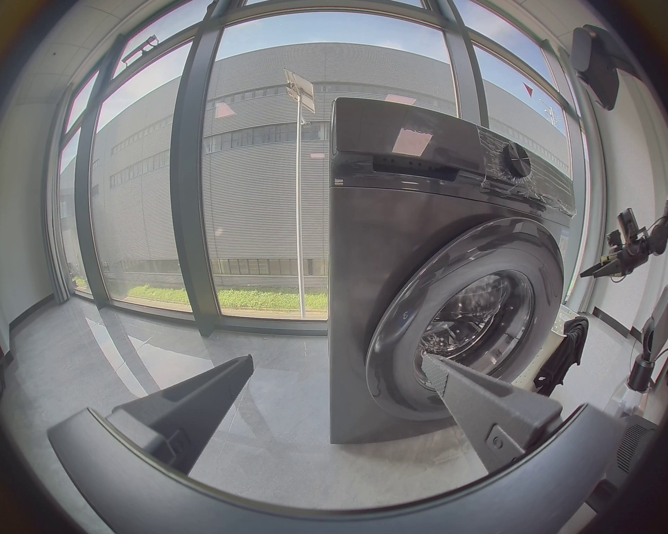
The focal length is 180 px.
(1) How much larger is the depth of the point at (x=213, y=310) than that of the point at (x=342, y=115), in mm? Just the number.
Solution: 777
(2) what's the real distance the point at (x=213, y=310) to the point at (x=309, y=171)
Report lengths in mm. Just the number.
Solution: 952
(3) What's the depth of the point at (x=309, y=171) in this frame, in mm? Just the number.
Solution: 774
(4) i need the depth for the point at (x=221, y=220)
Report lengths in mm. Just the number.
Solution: 844
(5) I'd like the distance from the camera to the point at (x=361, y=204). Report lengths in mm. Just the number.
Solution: 214
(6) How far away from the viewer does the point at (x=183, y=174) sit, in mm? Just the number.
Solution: 653
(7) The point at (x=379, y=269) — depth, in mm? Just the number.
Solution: 241
